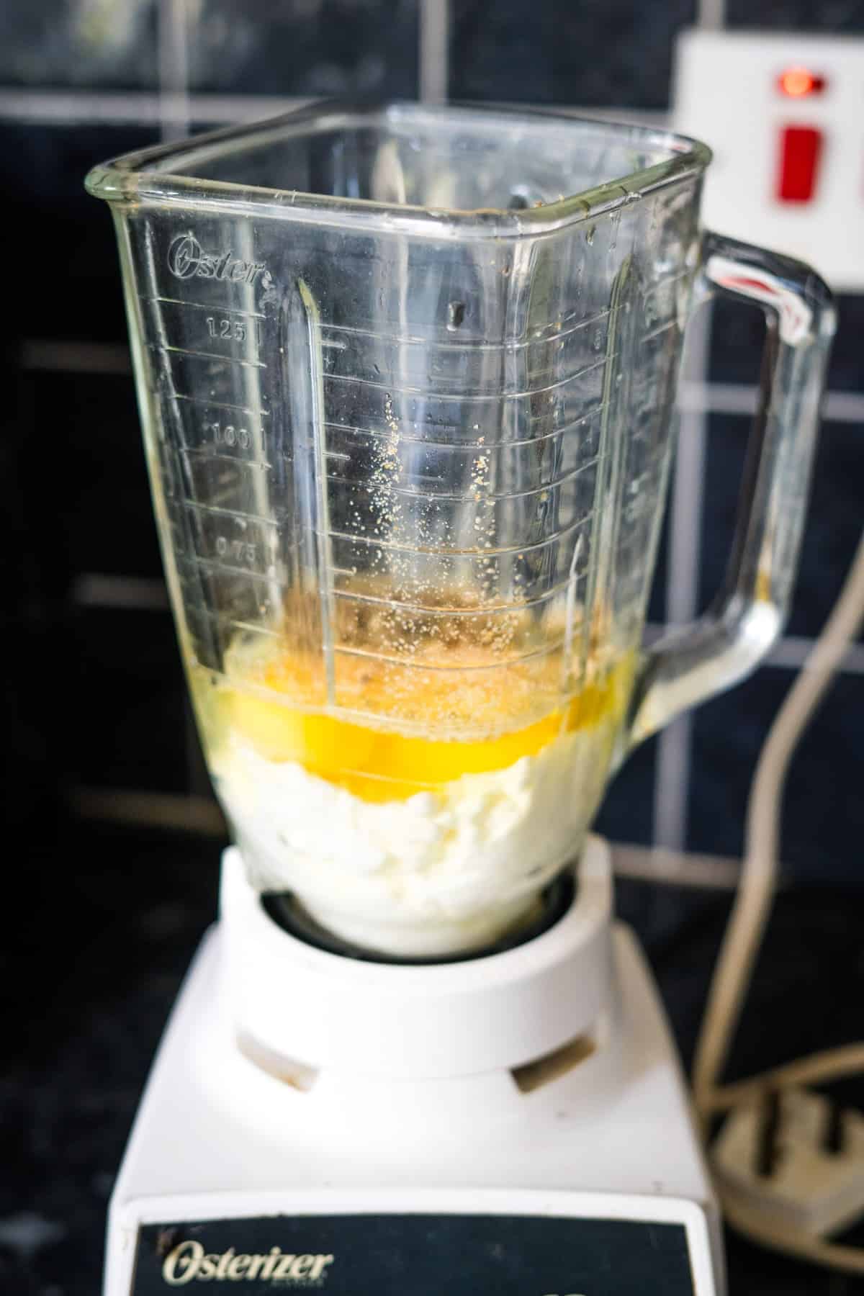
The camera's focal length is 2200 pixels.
How long is the blender jar lid rim physically?

14.2 cm

I need the width of the glass blender jar.

15.8 cm

dist the blender jar handle seen at 763,485 to the blender jar lid rim seen at 438,220?

13.2 cm

Next: overall length of the blender jar handle.

12.9 cm

